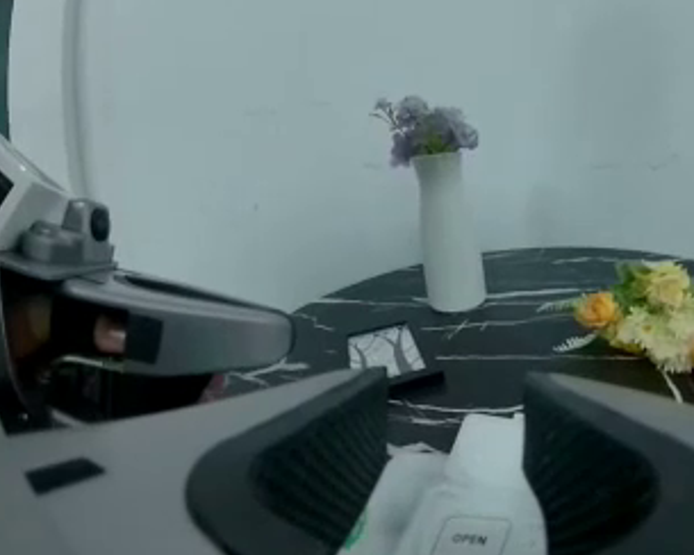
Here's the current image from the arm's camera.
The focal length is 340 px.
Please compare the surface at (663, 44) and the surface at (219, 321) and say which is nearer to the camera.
The surface at (219, 321)
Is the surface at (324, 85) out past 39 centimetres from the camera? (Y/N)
Y
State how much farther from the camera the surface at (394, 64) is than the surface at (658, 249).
18.6 centimetres
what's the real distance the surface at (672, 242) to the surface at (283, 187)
75.1 centimetres
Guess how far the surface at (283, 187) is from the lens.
66.4 centimetres
